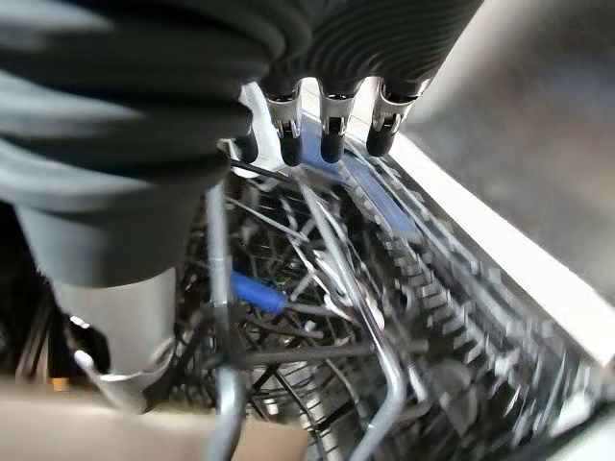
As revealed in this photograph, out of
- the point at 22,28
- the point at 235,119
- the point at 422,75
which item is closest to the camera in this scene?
the point at 22,28

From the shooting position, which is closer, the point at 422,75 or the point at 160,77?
the point at 160,77

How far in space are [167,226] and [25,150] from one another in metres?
0.02

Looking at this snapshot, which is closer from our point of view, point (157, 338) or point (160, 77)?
point (160, 77)

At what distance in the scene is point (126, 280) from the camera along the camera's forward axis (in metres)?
0.07

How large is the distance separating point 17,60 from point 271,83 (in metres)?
0.06

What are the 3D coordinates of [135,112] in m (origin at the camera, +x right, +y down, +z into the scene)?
(-0.024, -0.020, 0.047)

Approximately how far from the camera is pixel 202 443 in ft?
0.44

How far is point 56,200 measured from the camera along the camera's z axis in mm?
49

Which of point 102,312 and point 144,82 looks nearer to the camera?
point 144,82

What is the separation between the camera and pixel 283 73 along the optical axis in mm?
79

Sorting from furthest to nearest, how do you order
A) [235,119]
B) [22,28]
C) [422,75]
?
[422,75] > [235,119] > [22,28]

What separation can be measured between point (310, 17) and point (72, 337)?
0.09 m

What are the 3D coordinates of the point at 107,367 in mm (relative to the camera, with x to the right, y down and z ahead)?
(-50, 33, 81)

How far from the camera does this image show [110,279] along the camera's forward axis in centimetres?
6.4

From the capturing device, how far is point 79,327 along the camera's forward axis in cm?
7.1

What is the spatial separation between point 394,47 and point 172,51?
5.2cm

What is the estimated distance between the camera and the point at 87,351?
0.08m

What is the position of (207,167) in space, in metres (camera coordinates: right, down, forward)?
(-0.017, -0.015, 0.060)

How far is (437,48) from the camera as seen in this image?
2.92 inches

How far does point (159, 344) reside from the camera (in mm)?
85

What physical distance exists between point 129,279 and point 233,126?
3.9cm
